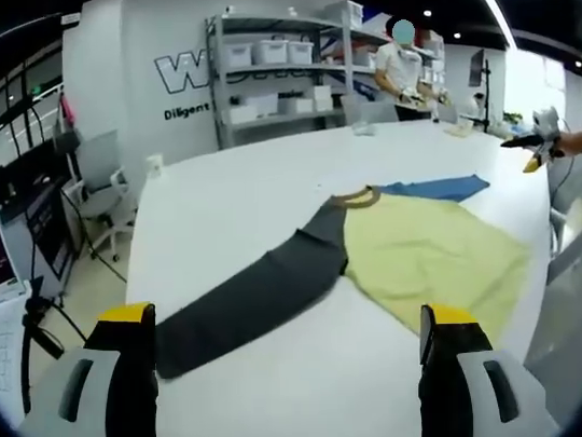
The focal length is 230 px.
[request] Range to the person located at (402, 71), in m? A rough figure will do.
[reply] 1.4
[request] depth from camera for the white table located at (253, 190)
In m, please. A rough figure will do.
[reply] 0.6
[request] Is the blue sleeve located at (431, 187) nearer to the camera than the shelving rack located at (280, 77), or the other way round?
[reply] blue sleeve
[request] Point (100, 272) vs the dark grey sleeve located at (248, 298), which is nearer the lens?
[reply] dark grey sleeve located at (248, 298)
